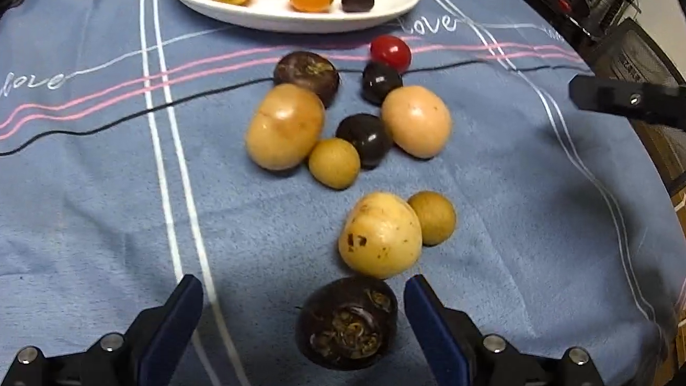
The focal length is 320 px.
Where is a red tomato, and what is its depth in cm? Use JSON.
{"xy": [390, 50], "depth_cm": 20.7}
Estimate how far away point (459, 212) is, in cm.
17.1
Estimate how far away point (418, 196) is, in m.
0.154
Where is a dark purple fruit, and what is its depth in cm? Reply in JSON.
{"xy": [347, 324], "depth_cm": 12.0}
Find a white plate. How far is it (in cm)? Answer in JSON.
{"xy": [265, 13], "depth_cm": 19.1}
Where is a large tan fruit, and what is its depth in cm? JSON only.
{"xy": [379, 241], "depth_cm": 12.9}
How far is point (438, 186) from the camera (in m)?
0.181
